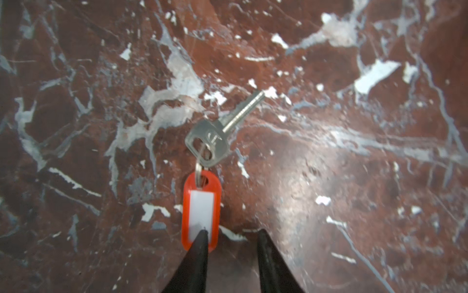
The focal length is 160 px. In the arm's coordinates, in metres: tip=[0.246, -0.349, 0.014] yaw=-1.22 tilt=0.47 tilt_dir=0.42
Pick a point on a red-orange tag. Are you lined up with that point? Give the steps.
Red-orange tag: at (202, 200)
Where the gripper would land: (232, 234)
Offset right in the image ≈ -0.017 m
Offset up in the image ≈ 0.019 m
Image right, in the arm's axes = (cos(yaw), sin(yaw)) = (cos(-1.22), sin(-1.22)) = (0.344, -0.939)
Image up, in the arm's axes = (-sin(yaw), cos(yaw)) = (0.939, 0.344)
Move = offset right * image right + offset up * image up = -0.017 * (0.344, -0.939) + 0.019 * (0.939, 0.344) = (0.012, 0.022) m
Target = tip + move = (0.246, -0.349) + (0.012, 0.022) = (0.258, -0.327) m
Length of the move = sqrt(0.012^2 + 0.022^2) = 0.025 m
Lined up (within 0.02 m)? 0.025 >= 0.02, so no
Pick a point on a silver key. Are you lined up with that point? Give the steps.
Silver key: at (212, 132)
Where the gripper would land: (232, 234)
Offset right in the image ≈ -0.011 m
Offset up in the image ≈ 0.057 m
Image right, in the arm's axes = (cos(yaw), sin(yaw)) = (cos(-1.22), sin(-1.22)) = (0.344, -0.939)
Image up, in the arm's axes = (-sin(yaw), cos(yaw)) = (0.939, 0.344)
Move = offset right * image right + offset up * image up = -0.011 * (0.344, -0.939) + 0.057 * (0.939, 0.344) = (0.050, 0.030) m
Target = tip + move = (0.246, -0.349) + (0.050, 0.030) = (0.296, -0.319) m
Length of the move = sqrt(0.050^2 + 0.030^2) = 0.058 m
Lined up (within 0.02 m)? 0.058 >= 0.02, so no
